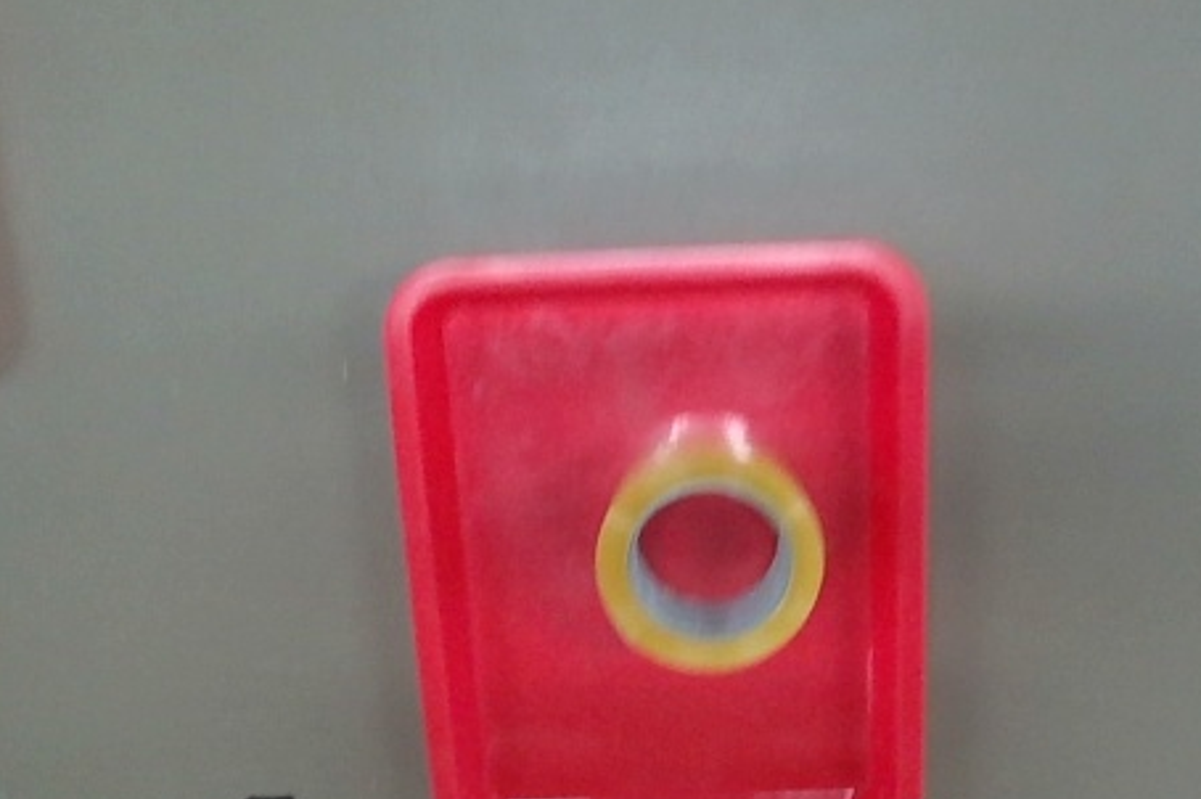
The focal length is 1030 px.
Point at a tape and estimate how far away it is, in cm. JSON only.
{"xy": [710, 572], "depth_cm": 55.2}
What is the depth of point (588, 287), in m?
0.50
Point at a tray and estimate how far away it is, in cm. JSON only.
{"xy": [509, 609], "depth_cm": 55.8}
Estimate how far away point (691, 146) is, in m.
0.51
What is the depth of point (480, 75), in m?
0.50
